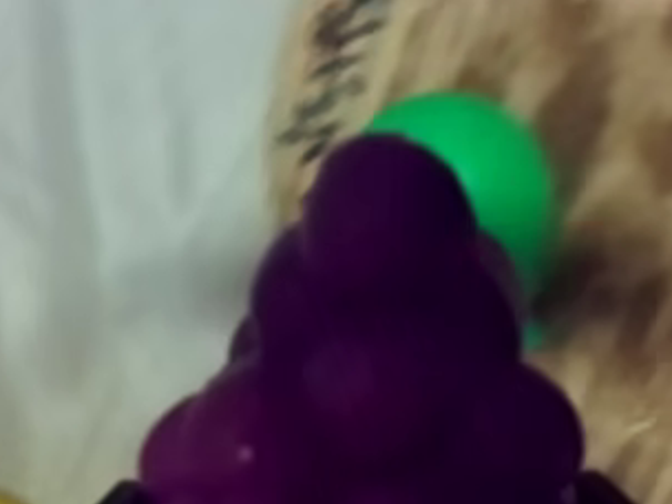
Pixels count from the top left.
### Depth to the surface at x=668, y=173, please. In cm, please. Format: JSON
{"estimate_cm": 29.0}

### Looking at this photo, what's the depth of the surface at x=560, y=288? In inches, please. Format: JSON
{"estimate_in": 12.1}

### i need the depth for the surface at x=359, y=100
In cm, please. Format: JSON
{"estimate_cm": 31.8}

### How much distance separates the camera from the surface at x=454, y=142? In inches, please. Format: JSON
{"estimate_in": 10.2}

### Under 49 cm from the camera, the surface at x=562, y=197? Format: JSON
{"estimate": true}

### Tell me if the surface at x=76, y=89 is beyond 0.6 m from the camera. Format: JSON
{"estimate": false}

